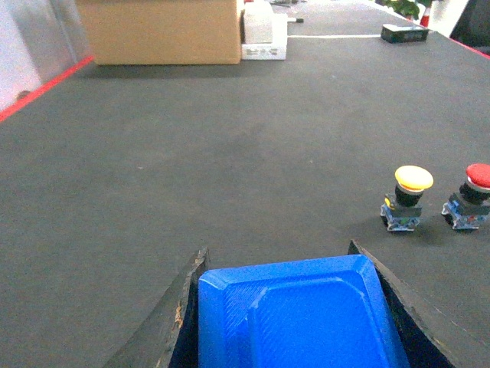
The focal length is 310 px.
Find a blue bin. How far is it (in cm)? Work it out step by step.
Pixel: (311, 313)
Opposite edges: (199, 311), (388, 311)
Span in pixels = 388 - 199 = 189 px
True span: about 4.4 cm
Depth = focal length * true span / span in pixels = 310 * 4.4 / 189 = 7.2 cm
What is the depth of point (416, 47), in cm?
107.7
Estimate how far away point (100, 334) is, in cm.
29.5
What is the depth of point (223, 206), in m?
0.44
